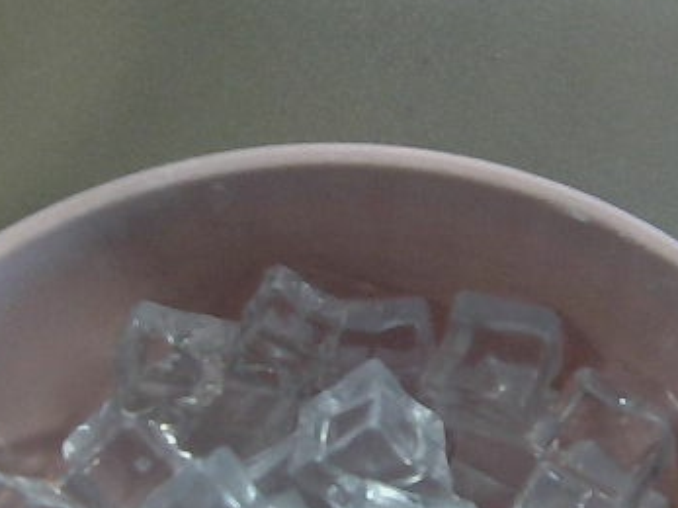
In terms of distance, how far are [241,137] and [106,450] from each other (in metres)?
0.094

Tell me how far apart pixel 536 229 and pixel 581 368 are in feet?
0.146

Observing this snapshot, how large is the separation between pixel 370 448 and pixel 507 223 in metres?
0.055

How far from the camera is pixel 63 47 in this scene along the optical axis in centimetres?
24.8

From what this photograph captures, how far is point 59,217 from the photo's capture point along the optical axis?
5.56 inches

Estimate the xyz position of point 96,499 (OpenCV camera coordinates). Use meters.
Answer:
(-0.049, 0.050, 0.184)

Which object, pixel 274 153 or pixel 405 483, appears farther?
pixel 405 483

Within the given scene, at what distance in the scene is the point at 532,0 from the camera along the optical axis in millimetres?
248

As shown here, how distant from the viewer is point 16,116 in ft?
0.808

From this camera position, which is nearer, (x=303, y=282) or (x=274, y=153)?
(x=274, y=153)

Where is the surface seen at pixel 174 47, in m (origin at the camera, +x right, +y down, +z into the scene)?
(-0.044, -0.055, 0.248)

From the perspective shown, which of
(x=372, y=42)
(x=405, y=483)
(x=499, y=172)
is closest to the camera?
(x=499, y=172)

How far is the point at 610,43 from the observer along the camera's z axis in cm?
24.6

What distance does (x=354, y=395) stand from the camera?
17.9 centimetres

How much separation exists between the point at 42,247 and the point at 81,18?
0.124 metres

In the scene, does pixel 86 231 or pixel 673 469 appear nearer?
pixel 86 231

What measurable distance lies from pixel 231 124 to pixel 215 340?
0.077 m

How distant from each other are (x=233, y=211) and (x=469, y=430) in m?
0.067

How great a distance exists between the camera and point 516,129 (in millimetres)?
243

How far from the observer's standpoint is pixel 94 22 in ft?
0.817

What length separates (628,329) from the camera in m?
0.165

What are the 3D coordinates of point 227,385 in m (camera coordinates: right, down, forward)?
(-0.023, 0.027, 0.188)

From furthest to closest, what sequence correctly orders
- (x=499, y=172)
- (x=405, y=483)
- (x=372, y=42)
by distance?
1. (x=372, y=42)
2. (x=405, y=483)
3. (x=499, y=172)
